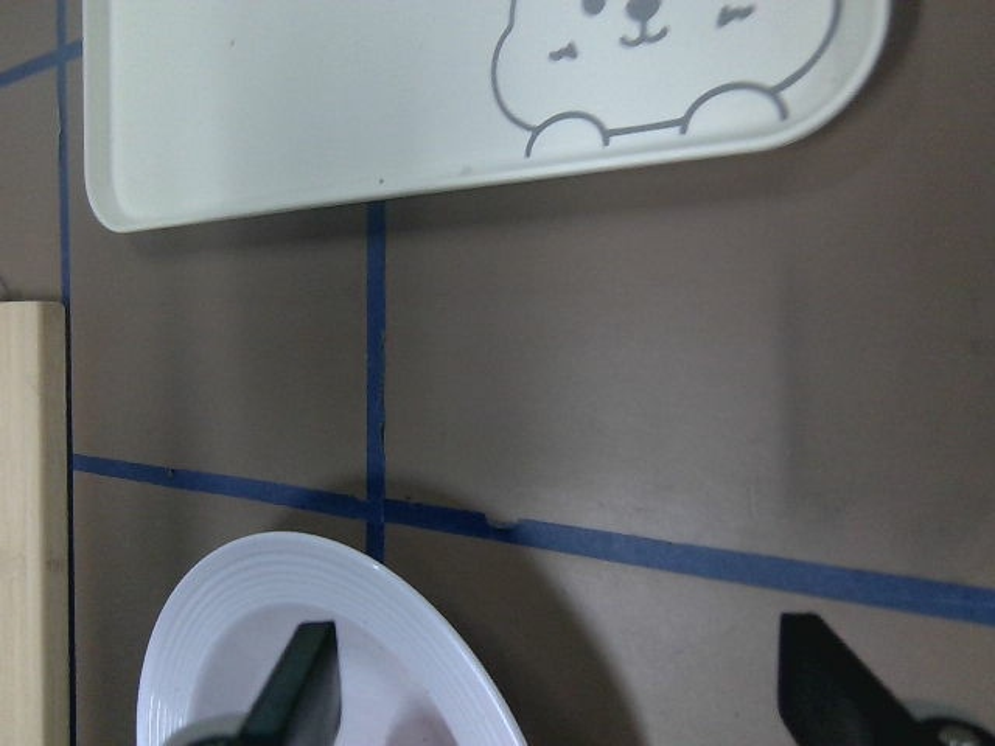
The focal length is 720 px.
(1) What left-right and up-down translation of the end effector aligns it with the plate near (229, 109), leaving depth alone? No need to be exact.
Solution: left 14 cm, then up 16 cm
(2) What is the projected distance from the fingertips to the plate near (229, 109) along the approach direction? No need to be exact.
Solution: 19 cm
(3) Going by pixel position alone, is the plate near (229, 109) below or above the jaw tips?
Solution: above
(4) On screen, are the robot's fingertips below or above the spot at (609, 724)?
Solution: above
